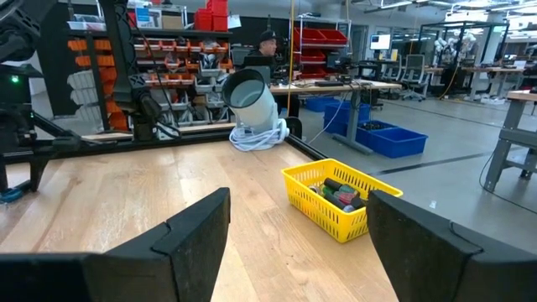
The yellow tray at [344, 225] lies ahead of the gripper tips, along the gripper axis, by 7.6 in.
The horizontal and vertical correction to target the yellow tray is 3.3 in to the right and 5.9 in down.
